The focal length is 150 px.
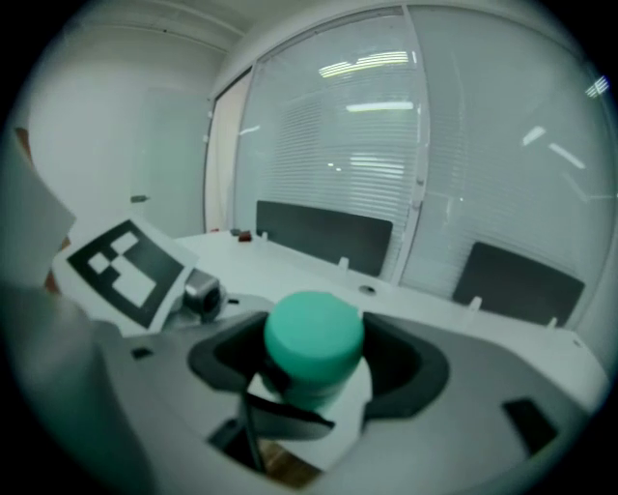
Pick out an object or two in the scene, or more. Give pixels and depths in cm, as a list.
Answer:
- teal lid (314, 339): 6.5 cm

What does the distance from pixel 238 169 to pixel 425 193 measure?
4.057ft

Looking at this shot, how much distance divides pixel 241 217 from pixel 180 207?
3.867ft

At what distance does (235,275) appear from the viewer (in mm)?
509

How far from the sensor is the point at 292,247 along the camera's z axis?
0.80m

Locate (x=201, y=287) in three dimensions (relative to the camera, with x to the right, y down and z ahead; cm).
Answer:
(-6.9, 2.7, 7.5)

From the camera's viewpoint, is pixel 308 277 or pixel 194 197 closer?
pixel 308 277

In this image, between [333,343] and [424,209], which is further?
[424,209]

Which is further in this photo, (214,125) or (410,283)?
(214,125)

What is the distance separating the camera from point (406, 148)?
1.462 feet

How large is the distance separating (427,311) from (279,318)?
55.2 cm

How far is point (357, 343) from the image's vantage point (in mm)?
67

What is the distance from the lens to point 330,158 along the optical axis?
2.034 ft

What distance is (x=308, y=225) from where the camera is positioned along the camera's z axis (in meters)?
0.71

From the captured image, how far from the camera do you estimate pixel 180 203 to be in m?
1.42

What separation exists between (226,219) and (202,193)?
68.3 centimetres

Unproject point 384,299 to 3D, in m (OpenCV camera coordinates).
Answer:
(0.253, 0.193, 0.458)

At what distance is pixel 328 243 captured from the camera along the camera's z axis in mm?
662
